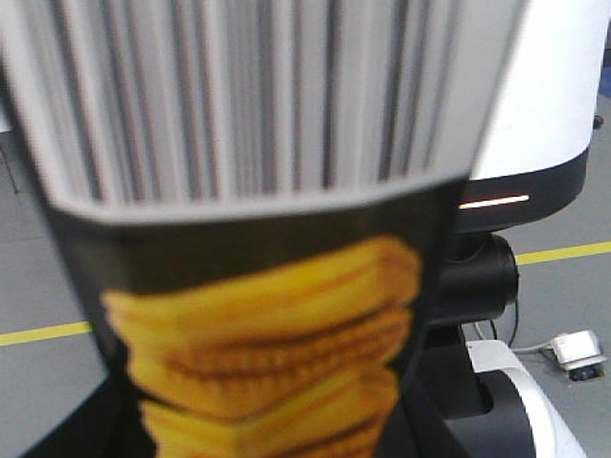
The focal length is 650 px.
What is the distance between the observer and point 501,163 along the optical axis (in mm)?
651

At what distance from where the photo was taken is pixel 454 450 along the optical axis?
88mm

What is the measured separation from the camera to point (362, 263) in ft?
0.203

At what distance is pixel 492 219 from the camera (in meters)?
0.677

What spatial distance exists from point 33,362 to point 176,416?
1.915 m

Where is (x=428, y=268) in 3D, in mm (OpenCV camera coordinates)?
(13, 4, 69)

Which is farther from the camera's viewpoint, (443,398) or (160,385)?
(443,398)

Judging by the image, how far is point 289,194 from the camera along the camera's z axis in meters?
0.056

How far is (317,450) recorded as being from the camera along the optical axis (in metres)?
0.070

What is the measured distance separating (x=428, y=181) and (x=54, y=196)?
0.113 ft

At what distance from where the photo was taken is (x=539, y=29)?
23.43 inches

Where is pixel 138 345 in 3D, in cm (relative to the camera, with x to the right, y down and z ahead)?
(-1.7, 1.2, 6.5)

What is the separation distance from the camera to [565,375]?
165.5 cm

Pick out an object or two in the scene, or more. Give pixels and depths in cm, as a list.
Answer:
- crisp packet (258, 339): 6.2 cm

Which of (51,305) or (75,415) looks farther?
(51,305)

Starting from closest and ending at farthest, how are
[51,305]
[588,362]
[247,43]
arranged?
[247,43] → [588,362] → [51,305]

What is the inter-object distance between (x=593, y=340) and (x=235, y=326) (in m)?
1.777
